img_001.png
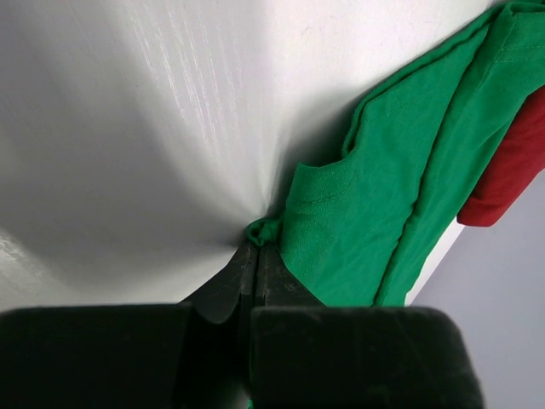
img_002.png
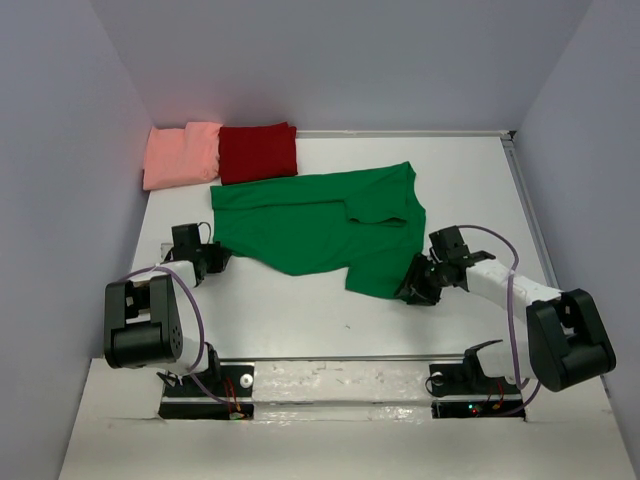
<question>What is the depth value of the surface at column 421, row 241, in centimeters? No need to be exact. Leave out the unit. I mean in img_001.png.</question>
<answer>34</answer>
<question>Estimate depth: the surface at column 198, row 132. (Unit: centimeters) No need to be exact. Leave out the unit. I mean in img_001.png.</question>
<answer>10</answer>
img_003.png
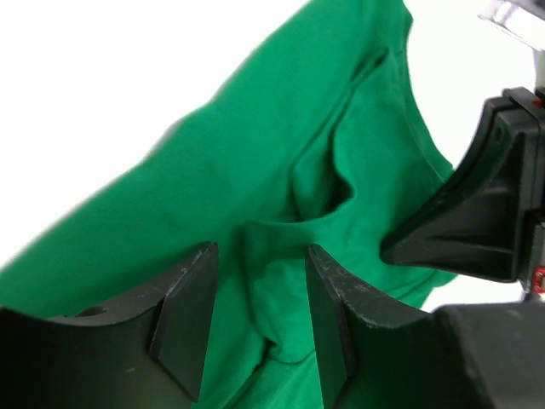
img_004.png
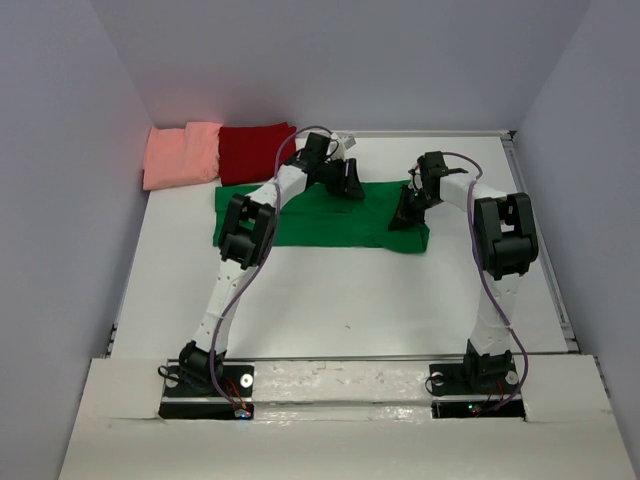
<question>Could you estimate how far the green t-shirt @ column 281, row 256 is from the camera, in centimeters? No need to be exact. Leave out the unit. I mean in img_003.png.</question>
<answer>16</answer>
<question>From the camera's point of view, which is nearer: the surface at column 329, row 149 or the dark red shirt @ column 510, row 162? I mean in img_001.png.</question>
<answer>surface at column 329, row 149</answer>
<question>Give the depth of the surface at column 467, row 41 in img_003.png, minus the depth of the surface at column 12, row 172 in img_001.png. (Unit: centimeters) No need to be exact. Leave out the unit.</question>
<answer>23</answer>
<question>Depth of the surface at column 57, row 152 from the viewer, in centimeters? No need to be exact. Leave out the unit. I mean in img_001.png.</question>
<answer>8</answer>
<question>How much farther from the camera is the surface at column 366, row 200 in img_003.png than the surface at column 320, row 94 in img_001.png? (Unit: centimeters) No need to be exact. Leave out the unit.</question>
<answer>9</answer>
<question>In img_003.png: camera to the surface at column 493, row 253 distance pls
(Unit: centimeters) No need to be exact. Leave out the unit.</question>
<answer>20</answer>
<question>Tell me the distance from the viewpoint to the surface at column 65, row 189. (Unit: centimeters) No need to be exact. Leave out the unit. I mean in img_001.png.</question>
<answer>8</answer>
